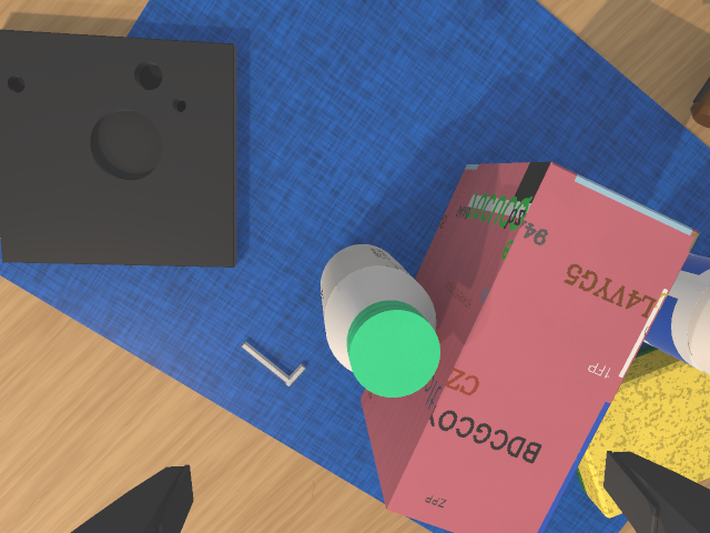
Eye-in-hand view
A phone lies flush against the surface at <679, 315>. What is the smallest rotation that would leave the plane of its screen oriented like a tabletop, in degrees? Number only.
90
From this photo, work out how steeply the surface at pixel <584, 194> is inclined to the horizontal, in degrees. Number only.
0
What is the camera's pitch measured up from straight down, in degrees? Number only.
11
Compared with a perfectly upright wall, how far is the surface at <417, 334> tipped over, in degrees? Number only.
90
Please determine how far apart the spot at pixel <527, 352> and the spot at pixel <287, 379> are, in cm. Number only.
14
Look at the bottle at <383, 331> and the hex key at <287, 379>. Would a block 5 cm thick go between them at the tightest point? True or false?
False.
